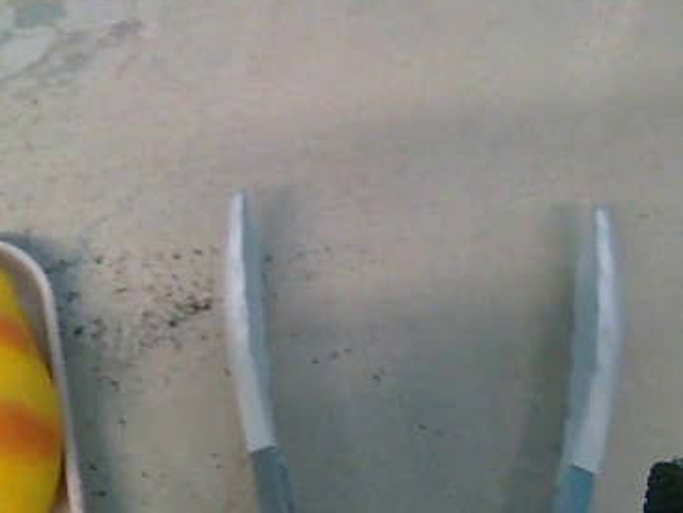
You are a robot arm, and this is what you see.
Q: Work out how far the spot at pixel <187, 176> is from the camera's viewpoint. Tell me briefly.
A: Around 27.4 cm.
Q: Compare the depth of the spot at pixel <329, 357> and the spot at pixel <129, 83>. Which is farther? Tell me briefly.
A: The spot at pixel <129, 83>, by depth.
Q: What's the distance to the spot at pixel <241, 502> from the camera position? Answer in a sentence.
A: It's about 20.2 cm away.
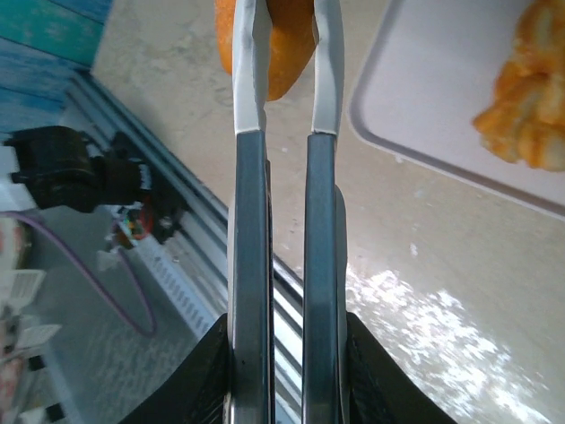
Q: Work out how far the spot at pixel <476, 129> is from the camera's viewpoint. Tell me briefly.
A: Around 22.8 cm.
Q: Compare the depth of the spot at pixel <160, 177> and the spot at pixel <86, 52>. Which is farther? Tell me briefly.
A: The spot at pixel <86, 52>, by depth.
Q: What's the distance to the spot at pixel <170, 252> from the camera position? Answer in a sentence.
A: It's about 45.3 cm away.
